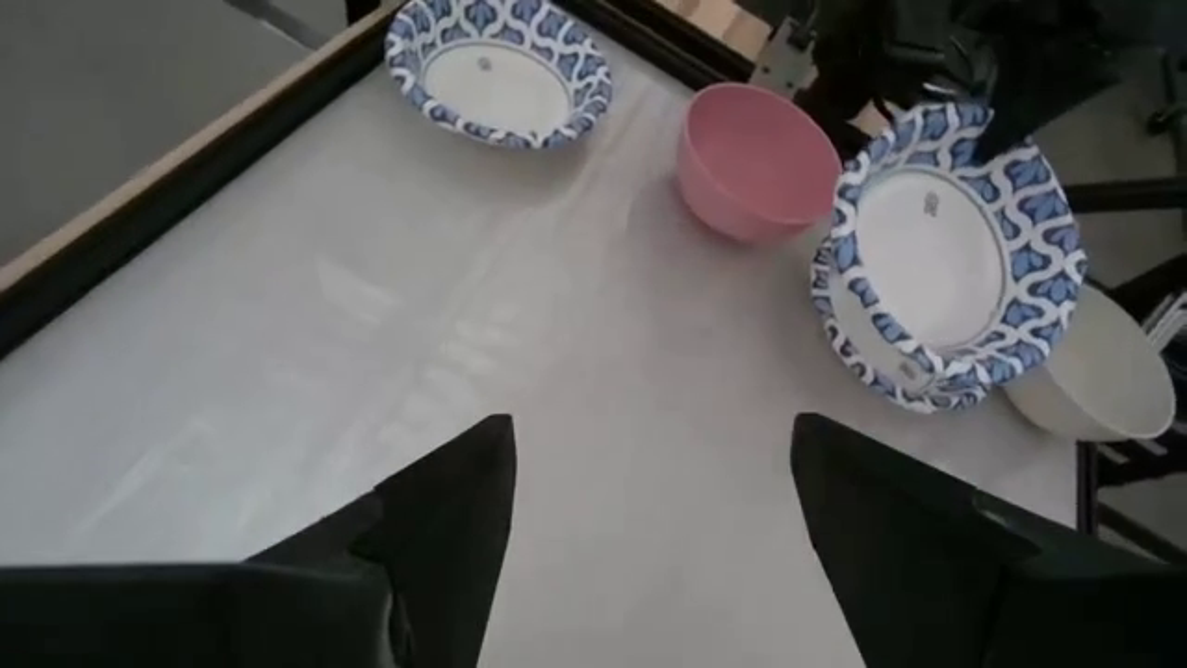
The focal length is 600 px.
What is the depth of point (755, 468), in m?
0.441
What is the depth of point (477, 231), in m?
0.458
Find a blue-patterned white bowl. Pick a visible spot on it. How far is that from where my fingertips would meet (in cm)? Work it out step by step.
Where the fingertips would meet: at (654, 444), depth ~ 11.0 cm
Blue-patterned white bowl: at (496, 64), depth ~ 53.6 cm
Ahead = object depth - fingertip depth = 53.6 - 11.0 = 42.6 cm
Right of the fingertips ~ -10.3 cm
Down from the fingertips ~ -26.6 cm
Distance = sqrt(ahead**2 + right**2 + down**2) = sqrt(42.6**2 + (-10.3)**2 + (-26.6)**2) = 51.3 cm
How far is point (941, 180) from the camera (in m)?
0.457
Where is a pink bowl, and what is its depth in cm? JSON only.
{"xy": [755, 158], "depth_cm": 54.5}
